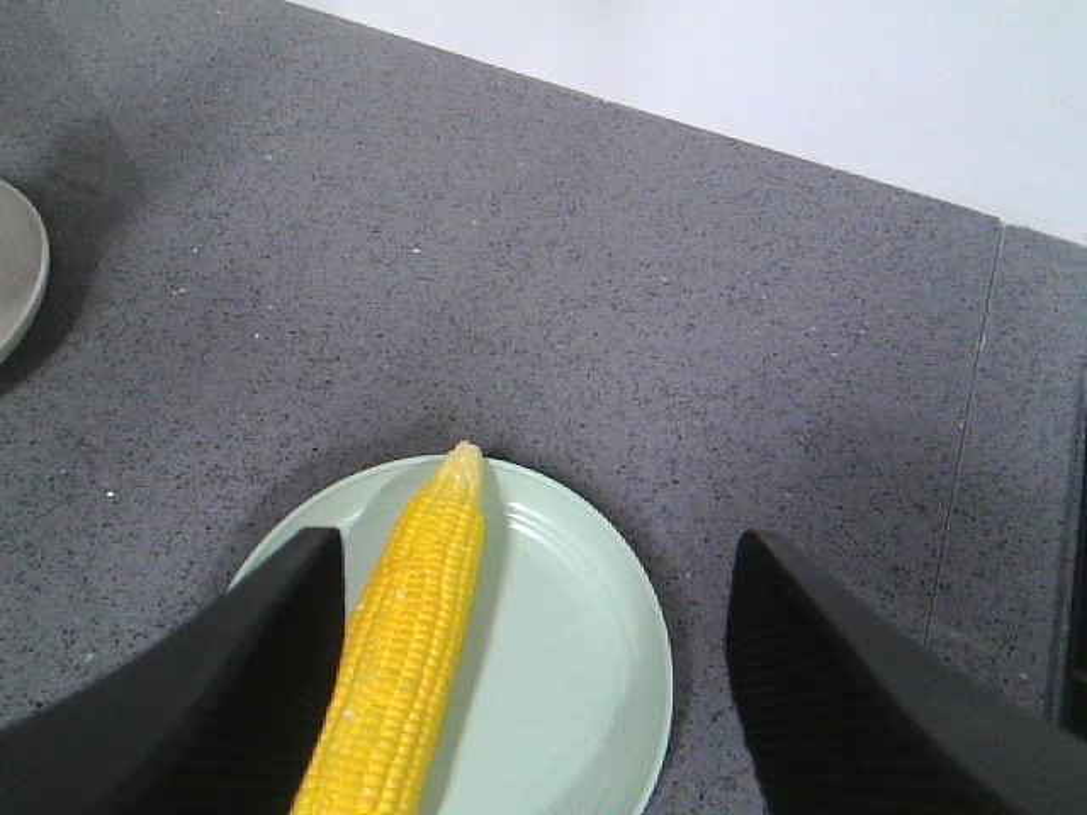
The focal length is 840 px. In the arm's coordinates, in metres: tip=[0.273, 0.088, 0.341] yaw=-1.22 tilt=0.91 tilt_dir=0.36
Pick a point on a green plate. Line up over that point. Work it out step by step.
Green plate: at (561, 712)
Where the gripper would land: (533, 780)
Error right in the picture ≈ 0.011 m
Error up in the picture ≈ 0.025 m
Picture right, in the arm's axes = (cos(yaw), sin(yaw)) = (cos(-1.22), sin(-1.22)) = (0.344, -0.939)
Picture up, in the arm's axes = (-sin(yaw), cos(yaw)) = (0.939, 0.344)
Move = error right * picture right + error up * picture up = 0.011 * (0.344, -0.939) + 0.025 * (0.939, 0.344) = (0.027, -0.002) m
Target = tip + move = (0.273, 0.088) + (0.027, -0.002) = (0.300, 0.086) m
Distance to move = sqrt(0.027^2 + (-0.002)^2) = 0.027 m
Lined up to begin with (within 0.02 m)? 0.027 >= 0.02, so no
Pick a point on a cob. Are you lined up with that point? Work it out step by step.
Cob: at (405, 632)
Where the gripper would land: (533, 780)
Error right in the picture ≈ -0.050 m
Error up in the picture ≈ 0.048 m
Picture right, in the arm's axes = (cos(yaw), sin(yaw)) = (cos(-1.22), sin(-1.22)) = (0.344, -0.939)
Picture up, in the arm's axes = (-sin(yaw), cos(yaw)) = (0.939, 0.344)
Move = error right * picture right + error up * picture up = -0.050 * (0.344, -0.939) + 0.048 * (0.939, 0.344) = (0.028, 0.063) m
Target = tip + move = (0.273, 0.088) + (0.028, 0.063) = (0.301, 0.151) m
Distance to move = sqrt(0.028^2 + 0.063^2) = 0.069 m
Lined up (within 0.02 m)? 0.069 >= 0.02, so no
